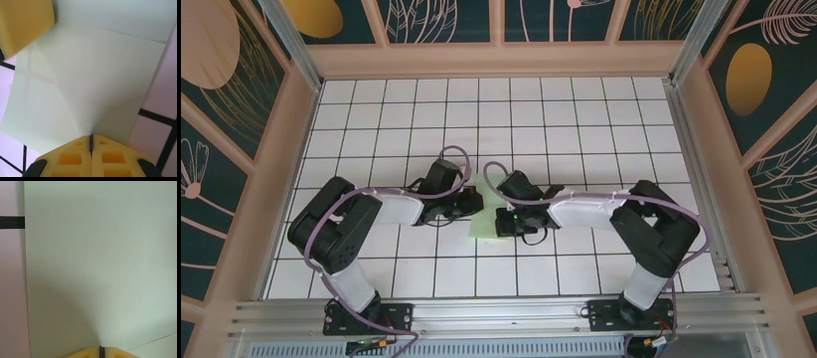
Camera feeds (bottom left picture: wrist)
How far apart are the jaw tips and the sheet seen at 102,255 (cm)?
4.4 cm
